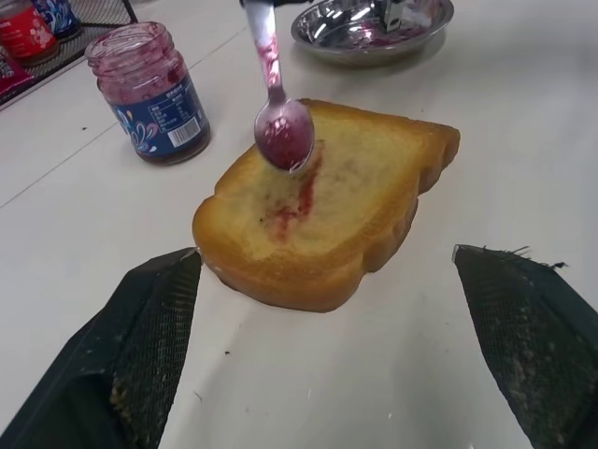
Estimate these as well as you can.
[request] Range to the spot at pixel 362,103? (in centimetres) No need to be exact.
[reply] 29
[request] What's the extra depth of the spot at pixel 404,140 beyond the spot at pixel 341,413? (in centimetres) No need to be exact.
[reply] 7
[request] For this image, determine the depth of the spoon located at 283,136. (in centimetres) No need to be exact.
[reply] 19
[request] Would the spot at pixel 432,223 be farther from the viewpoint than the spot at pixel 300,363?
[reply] yes
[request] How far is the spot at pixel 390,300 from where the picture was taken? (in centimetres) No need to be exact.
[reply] 17
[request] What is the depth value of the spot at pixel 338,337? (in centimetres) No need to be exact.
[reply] 17
